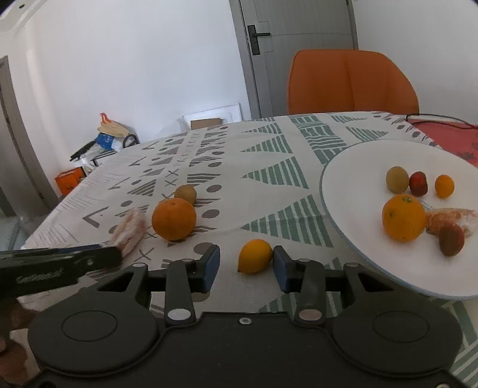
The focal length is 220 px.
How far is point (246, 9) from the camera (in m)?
1.15
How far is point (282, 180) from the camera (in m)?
0.26
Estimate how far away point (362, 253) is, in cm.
11.3
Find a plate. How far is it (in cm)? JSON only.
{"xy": [352, 185], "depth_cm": 19.2}
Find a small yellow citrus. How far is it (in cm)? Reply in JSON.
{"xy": [255, 255], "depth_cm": 15.1}
